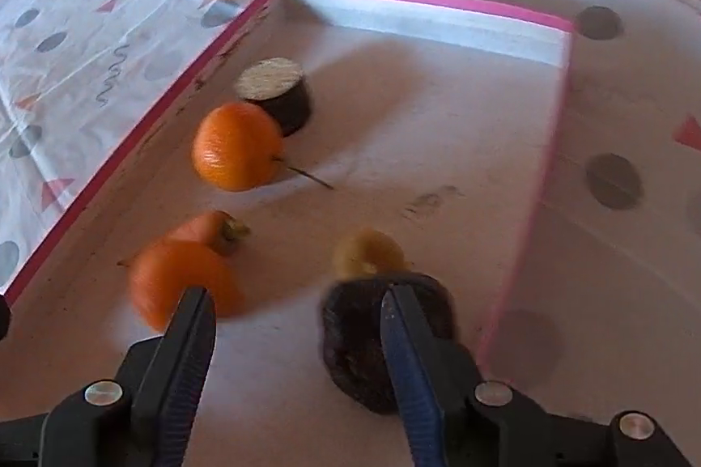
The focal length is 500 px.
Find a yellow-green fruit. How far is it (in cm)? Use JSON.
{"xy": [363, 252], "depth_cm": 17.9}
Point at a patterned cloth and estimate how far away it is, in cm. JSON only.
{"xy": [692, 95], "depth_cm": 20.8}
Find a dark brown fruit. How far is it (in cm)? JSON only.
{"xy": [350, 307], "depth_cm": 15.6}
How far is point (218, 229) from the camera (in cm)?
20.3
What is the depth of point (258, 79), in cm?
25.0
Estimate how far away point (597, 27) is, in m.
0.252
